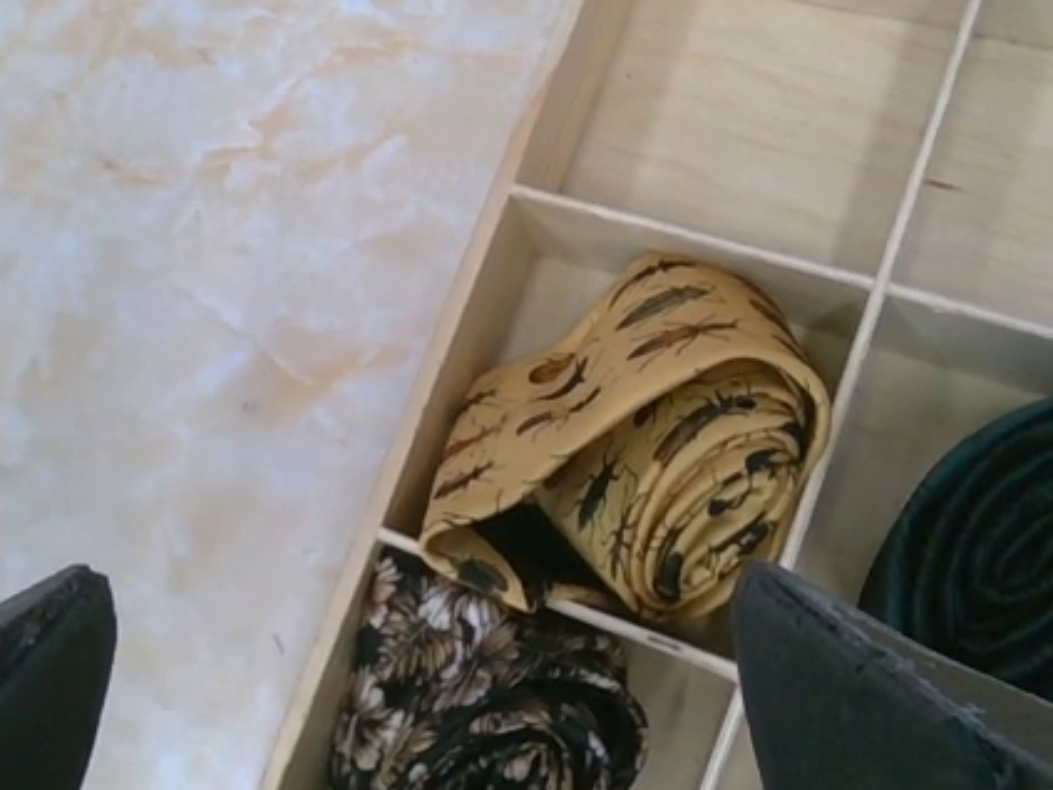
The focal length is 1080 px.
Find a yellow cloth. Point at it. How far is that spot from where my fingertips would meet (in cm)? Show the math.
Where the fingertips would meet: pixel (421, 588), depth: about 14.9 cm
Yellow cloth: pixel (637, 443), depth: about 28.0 cm
Ahead = object depth - fingertip depth = 28.0 - 14.9 = 13.1 cm
Right of the fingertips: about 5.3 cm
Down from the fingertips: about -1.9 cm
Total distance = sqrt(ahead^2 + right^2 + down^2) = sqrt(13.1^2 + 5.3^2 + (-1.9)^2) = 14.3 cm
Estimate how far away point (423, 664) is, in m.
0.301
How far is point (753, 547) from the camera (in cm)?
28.9
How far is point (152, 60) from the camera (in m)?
0.420
